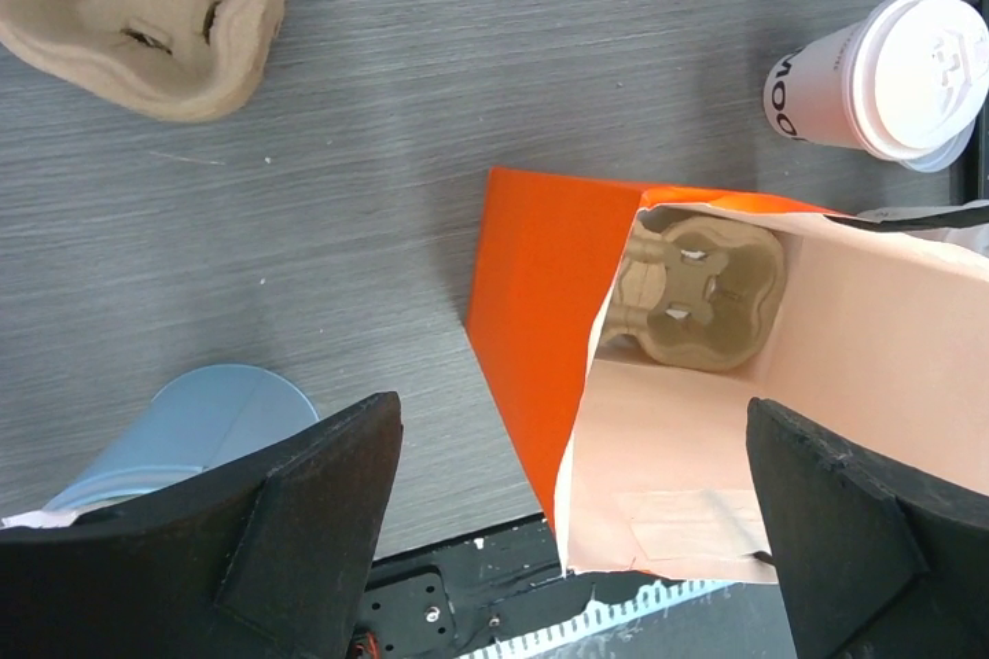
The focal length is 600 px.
[request] sideways move needed to align with the bag @ column 977, row 374, in cm?
[reply] 16.8 cm right.
[request] left or right of the gripper, the white lid @ column 923, row 55?
[reply] Right.
